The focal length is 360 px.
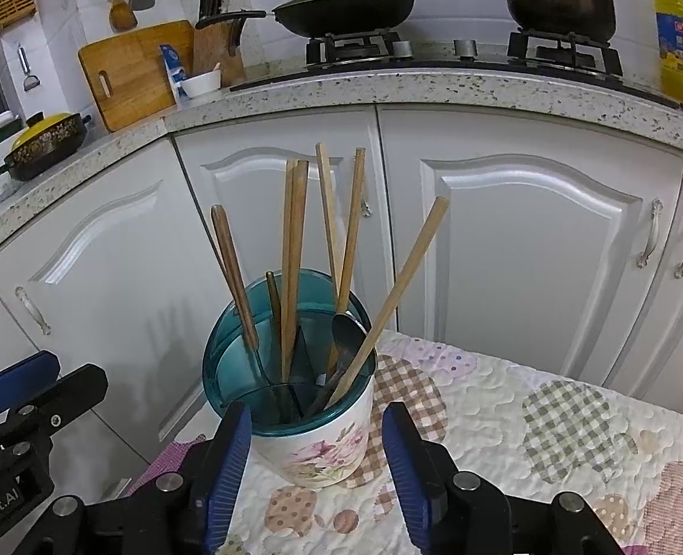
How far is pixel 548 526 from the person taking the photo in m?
0.06

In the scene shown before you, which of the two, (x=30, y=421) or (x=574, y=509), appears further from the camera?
(x=30, y=421)

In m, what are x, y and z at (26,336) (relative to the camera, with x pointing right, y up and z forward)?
(-0.540, -0.084, 0.445)

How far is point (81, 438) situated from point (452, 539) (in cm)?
78.6

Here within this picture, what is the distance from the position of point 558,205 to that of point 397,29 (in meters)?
0.73

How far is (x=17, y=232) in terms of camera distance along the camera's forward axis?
0.41m

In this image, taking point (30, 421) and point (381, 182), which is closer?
point (30, 421)

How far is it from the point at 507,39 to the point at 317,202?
2.298ft

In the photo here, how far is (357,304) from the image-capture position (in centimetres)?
24.9

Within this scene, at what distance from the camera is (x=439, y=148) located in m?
0.47

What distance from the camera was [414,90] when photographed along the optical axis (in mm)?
410

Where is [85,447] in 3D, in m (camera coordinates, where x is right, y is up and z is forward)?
(-0.534, -0.342, 0.555)

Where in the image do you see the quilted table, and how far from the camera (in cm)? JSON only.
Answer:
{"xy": [573, 432], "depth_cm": 26.2}

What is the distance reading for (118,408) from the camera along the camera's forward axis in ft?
2.09

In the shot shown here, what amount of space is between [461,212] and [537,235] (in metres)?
0.12

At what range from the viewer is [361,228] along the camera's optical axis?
61.4 centimetres

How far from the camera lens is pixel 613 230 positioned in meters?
0.40

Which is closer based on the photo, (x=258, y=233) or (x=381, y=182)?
(x=381, y=182)
